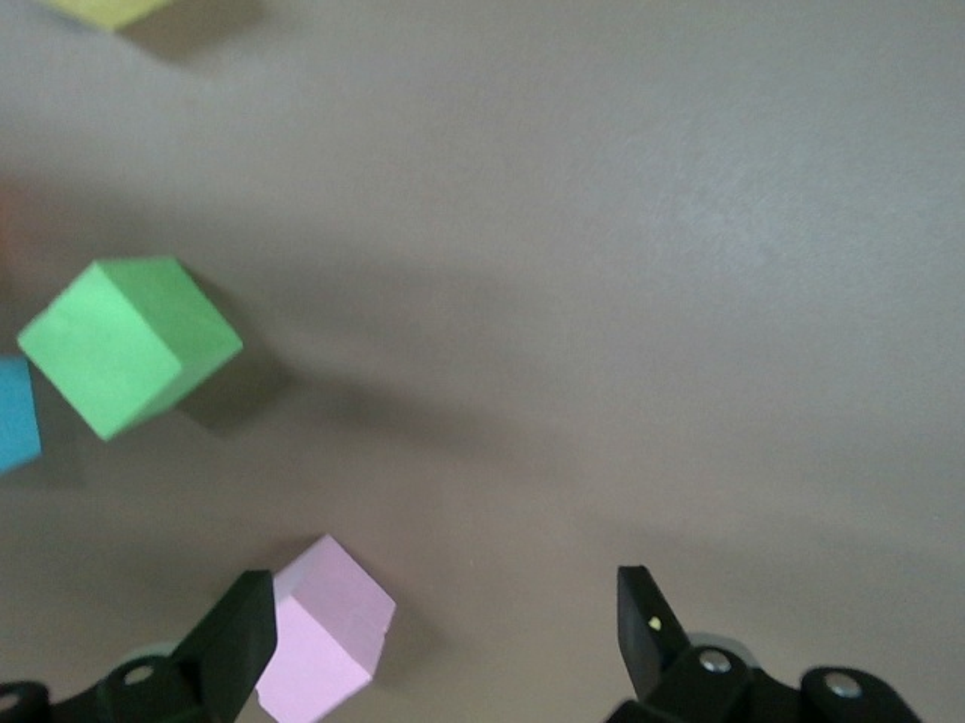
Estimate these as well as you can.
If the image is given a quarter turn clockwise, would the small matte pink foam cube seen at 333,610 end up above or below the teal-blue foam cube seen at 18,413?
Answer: Below.
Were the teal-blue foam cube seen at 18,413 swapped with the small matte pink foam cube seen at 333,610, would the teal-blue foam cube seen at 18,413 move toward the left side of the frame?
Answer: No.
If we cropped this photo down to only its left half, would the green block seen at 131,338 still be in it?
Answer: Yes.
